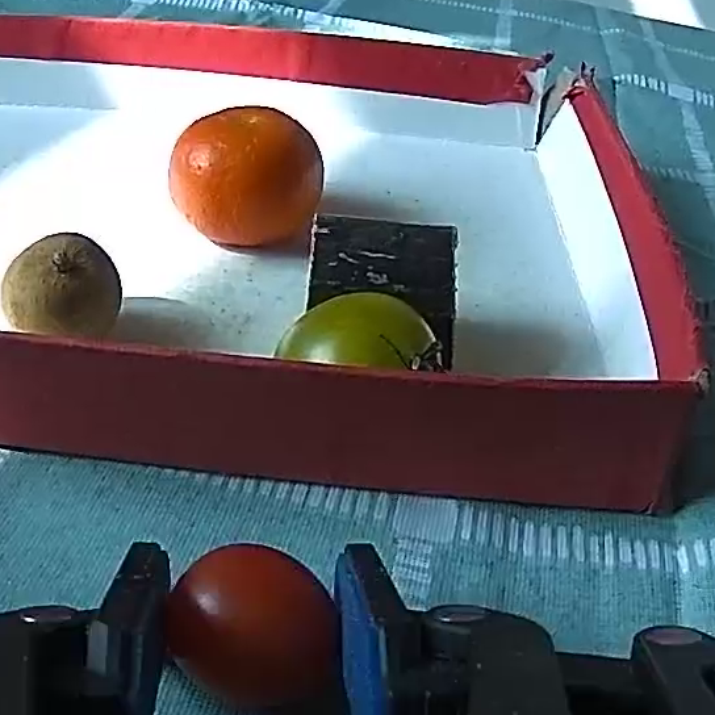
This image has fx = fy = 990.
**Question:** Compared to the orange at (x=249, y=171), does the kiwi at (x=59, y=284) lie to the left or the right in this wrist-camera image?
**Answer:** Left.

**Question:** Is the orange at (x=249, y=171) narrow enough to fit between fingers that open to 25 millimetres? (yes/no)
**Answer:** No.

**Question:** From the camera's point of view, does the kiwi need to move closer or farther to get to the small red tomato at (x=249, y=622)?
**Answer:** Closer.

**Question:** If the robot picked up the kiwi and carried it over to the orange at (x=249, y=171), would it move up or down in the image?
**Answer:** Up.

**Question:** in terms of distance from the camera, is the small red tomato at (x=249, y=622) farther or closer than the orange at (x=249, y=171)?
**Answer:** Closer.

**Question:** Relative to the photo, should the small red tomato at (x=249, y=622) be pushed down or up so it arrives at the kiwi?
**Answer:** Up.

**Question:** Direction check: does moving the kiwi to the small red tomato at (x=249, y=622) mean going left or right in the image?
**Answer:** Right.

